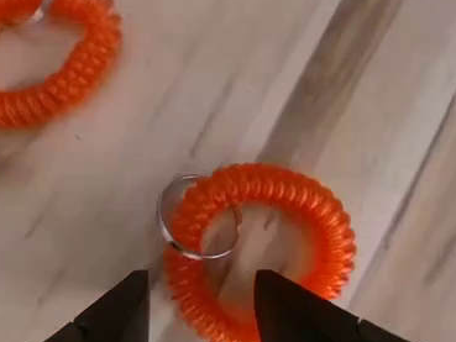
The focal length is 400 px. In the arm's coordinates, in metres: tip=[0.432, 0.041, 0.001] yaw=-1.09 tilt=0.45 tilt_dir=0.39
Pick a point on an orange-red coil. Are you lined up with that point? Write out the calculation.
Orange-red coil: at (263, 184)
Where the gripper would land: (207, 283)
Gap right in the picture ≈ 0.015 m
Gap up in the picture ≈ 0.027 m
Picture right, in the arm's axes = (cos(yaw), sin(yaw)) = (cos(-1.09), sin(-1.09)) = (0.462, -0.887)
Picture up, in the arm's axes = (-sin(yaw), cos(yaw)) = (0.887, 0.462)
Move = gap right * picture right + gap up * picture up = 0.015 * (0.462, -0.887) + 0.027 * (0.887, 0.462) = (0.031, -0.001) m
Target = tip + move = (0.432, 0.041) + (0.031, -0.001) = (0.463, 0.040) m
Distance to move = sqrt(0.031^2 + (-0.001)^2) = 0.031 m
Lined up (within 0.02 m)? 0.031 >= 0.02, so no
